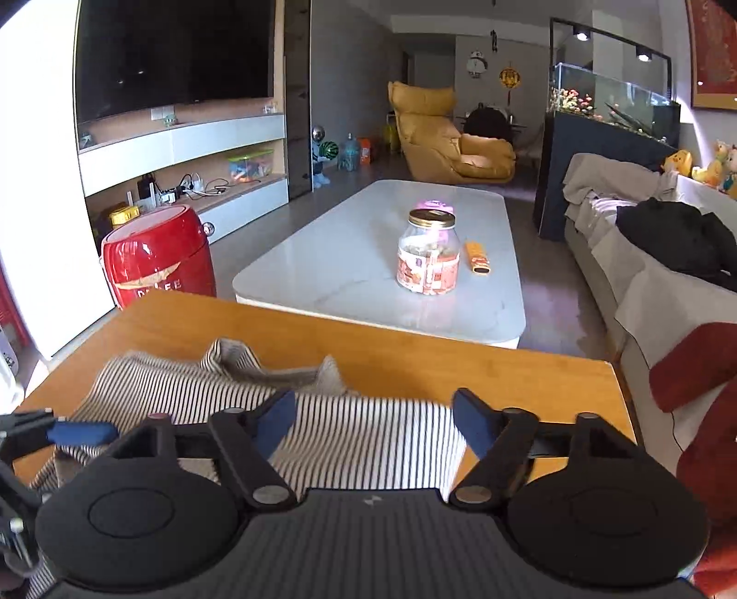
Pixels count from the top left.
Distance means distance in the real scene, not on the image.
I want to know how far the point at column 474, row 131 is from the point at column 479, row 149. Answer in a sentence.
In the real scene, the point at column 474, row 131 and the point at column 479, row 149 are separated by 4.3 ft, point to point.
What's the camera depth reading for the point at column 474, row 131? Answer in a sentence.
Relative to the camera, the point at column 474, row 131 sits at a depth of 10.4 ft.
Depth estimate for the point at column 592, row 123, please. Answer in a sentence.
The point at column 592, row 123 has a depth from the camera of 5.3 ft.
Which of these two is further from the camera: the point at column 418, row 26, the point at column 207, row 167? Answer in a sentence.
Of the pair the point at column 418, row 26 and the point at column 207, row 167, the one farther out is the point at column 418, row 26.
